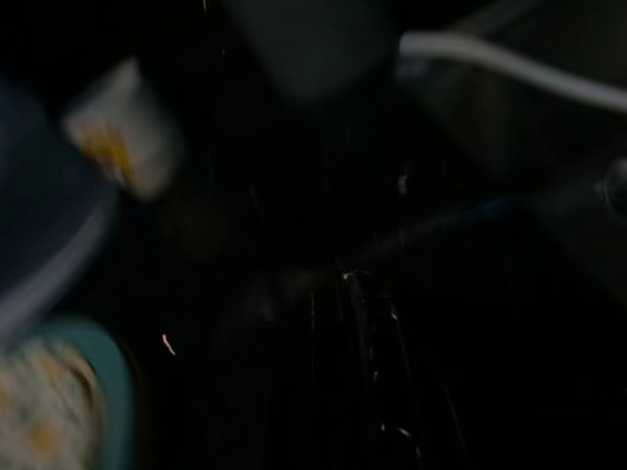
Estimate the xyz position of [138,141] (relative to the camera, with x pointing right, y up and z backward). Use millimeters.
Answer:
(-137, 73, -351)

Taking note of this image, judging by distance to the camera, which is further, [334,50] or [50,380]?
[334,50]

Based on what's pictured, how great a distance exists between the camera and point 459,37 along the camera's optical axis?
13.94 inches

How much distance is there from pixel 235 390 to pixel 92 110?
0.828ft

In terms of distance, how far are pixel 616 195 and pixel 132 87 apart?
17.24 inches

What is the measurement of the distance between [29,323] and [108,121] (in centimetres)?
15.6

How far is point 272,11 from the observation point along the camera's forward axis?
1.019 ft

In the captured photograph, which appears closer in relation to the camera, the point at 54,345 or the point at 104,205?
the point at 54,345

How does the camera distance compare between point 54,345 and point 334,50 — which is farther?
point 334,50

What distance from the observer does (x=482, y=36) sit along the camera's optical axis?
1.157ft

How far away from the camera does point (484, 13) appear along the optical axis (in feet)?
1.167

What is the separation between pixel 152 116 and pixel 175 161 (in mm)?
41

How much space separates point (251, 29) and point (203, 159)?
0.377 feet

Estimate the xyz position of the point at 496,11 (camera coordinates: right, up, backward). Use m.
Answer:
(0.144, 0.175, -0.354)

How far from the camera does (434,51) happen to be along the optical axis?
1.160 feet

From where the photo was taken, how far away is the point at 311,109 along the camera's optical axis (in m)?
0.366

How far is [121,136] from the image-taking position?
1.133 feet

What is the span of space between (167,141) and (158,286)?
0.441 ft

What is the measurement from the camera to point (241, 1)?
31.4 centimetres

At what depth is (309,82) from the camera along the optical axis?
1.144 ft

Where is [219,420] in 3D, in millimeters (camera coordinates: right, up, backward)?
(-41, -80, -196)
